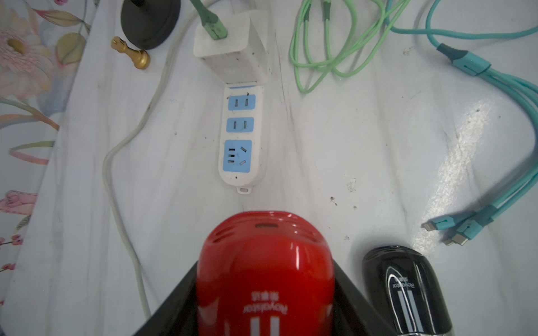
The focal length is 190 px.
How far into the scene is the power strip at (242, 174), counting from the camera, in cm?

Roughly 20.7 cm

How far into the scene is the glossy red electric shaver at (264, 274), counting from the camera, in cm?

Roughly 6.3 cm

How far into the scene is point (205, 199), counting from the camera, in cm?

Roughly 25.2 cm

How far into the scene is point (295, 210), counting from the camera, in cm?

Roughly 21.4 cm

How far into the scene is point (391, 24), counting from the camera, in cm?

Roughly 19.5 cm

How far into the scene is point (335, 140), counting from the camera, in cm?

Roughly 20.6 cm

